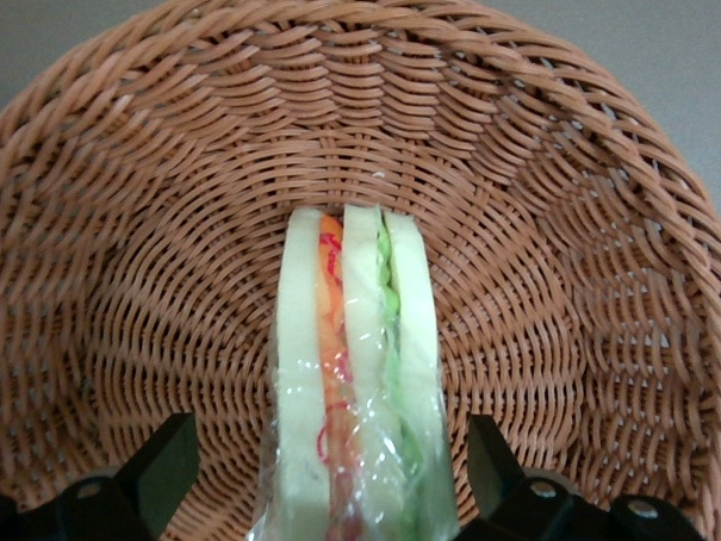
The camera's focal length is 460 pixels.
Q1. Depth estimate for the sandwich seen at 356,375, please. Answer in a sentence.
A1. The camera sees the sandwich seen at 356,375 at a depth of 13.3 cm.

Q2. Give me the depth of the round basket seen at 141,221. Answer in a sentence.
A2. Judging by eye, the round basket seen at 141,221 is 19.4 cm from the camera.

Q3. Point 290,349 is less than 26 cm from camera, true? Reply YES or NO.
A3. YES

Q4. what is distance of point 51,201 to the camera
Answer in a sentence.
A4. The depth of point 51,201 is 16.6 cm.

Q5. Which object lies further away from the lens, point 441,526 or point 219,174? Answer in a sentence.
A5. Between point 441,526 and point 219,174, the more distant from the lens is point 219,174.

Q6. What's the distance from my viewpoint to point 628,87? Answer in a sentence.
A6. The distance from the camera to point 628,87 is 19.0 cm.

